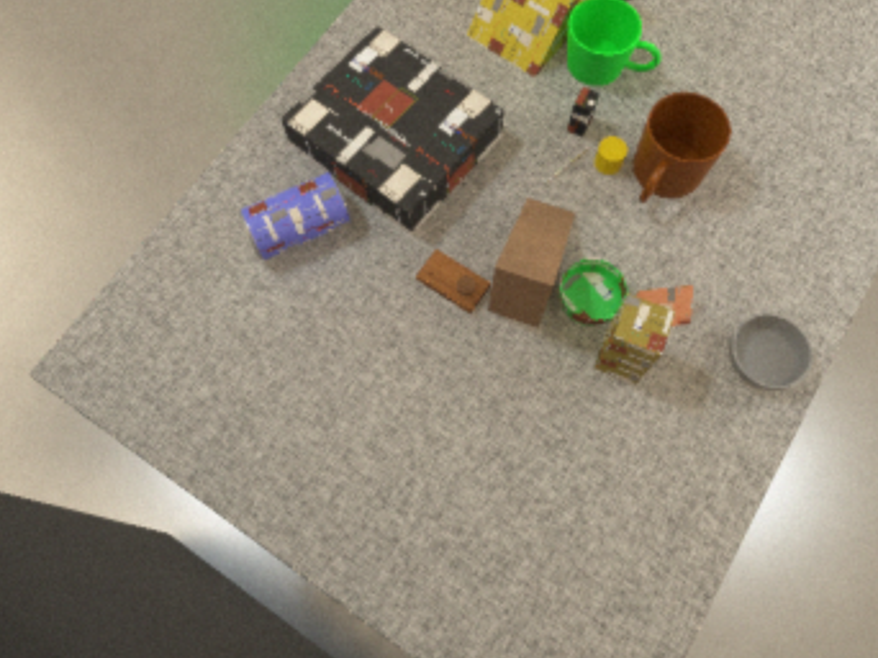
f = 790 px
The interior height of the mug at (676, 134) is 9.2 centimeters.
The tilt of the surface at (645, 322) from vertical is 90°.
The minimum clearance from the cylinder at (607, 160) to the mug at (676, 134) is 1.2 centimeters.
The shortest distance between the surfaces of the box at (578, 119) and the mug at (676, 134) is 6.7 centimeters.
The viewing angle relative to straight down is 19°.
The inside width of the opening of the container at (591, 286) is 7.5 centimeters.
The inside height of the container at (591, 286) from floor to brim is 2.9 centimeters.
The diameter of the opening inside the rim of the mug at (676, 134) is 9.1 centimeters.
